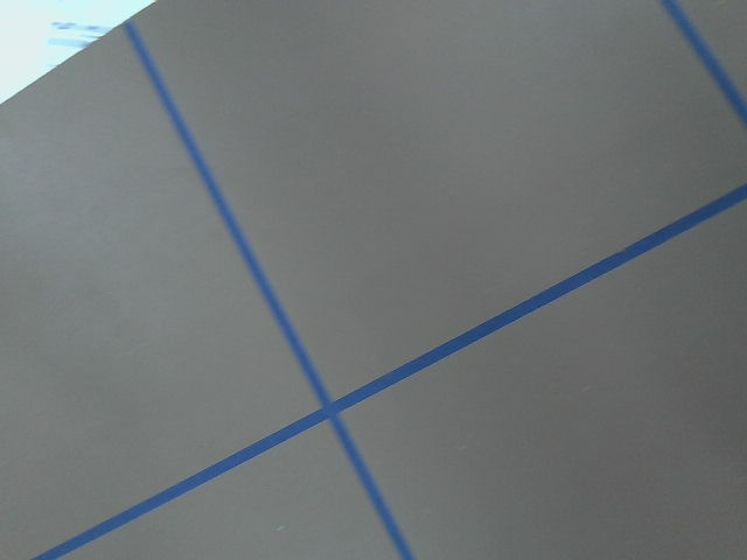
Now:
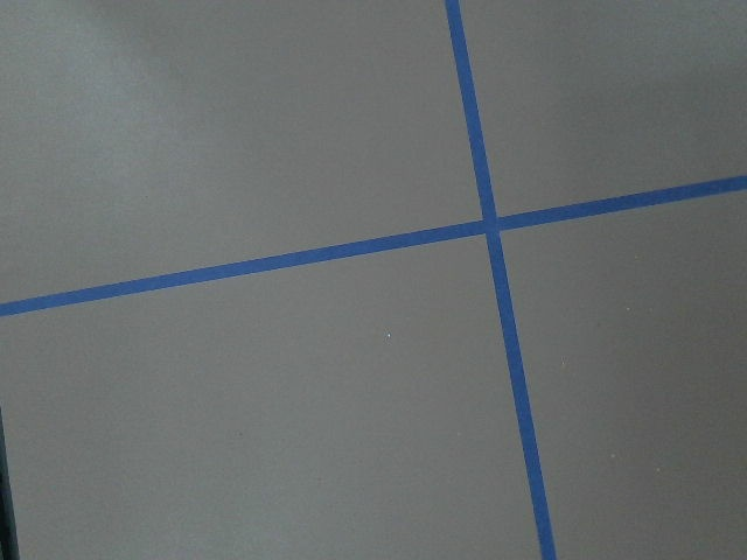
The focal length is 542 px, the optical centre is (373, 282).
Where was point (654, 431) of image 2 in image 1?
[519, 545]
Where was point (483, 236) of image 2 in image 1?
[327, 420]
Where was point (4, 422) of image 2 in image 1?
out of view
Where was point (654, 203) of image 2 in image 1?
[454, 350]
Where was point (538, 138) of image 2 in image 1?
[344, 324]
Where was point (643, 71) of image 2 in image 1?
[409, 242]
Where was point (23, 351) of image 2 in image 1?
out of view
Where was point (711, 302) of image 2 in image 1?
[529, 419]
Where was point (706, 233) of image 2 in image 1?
[505, 362]
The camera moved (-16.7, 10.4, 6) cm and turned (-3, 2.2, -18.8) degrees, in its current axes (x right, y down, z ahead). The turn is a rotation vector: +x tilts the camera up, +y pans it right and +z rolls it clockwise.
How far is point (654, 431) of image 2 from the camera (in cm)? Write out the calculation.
Same point in image 1: (519, 545)
Lens distortion: small
Corrected for the turn = (519, 545) rotated by (3, -2.2, 18.8) degrees = (409, 538)
Disparity in x = 409 - 654 = -245 px
Pixels from centre = 409 - 373 = 36 px
Depth = (focal length * move right - pixels from centre * move ahead) / disparity = (542 * (-16.7) - 36 * 6) / (-245) = (-9051.4 - 216) / (-245) = -9267.4 / (-245) = 37.8 cm
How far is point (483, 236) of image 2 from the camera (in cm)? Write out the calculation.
Same point in image 1: (327, 420)
Lens distortion: small
Corrected for the turn = (327, 420) rotated by (3, -2.2, 18.8) degrees = (270, 366)
Disparity in x = 270 - 483 = -213 px
Pixels from centre = 270 - 373 = -103 px
Depth = (focal length * move right - pixels from centre * move ahead) / disparity = (542 * (-16.7) - (-103) * 6) / (-213) = (-9051.4 - (-618)) / (-213) = -8433.4 / (-213) = 39.6 cm
